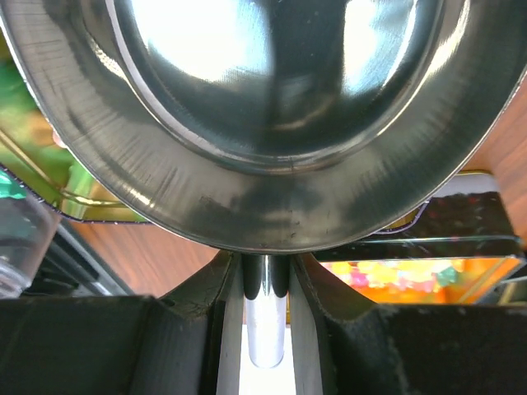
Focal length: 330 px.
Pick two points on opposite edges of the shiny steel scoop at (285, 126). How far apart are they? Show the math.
Real size ≈ 12.4 cm
Edge pixels: (54, 126), (490, 126)
Size in the image = 490 - 54 = 436 px
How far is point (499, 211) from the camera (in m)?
0.18
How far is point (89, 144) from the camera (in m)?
0.10
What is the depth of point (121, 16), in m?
0.10
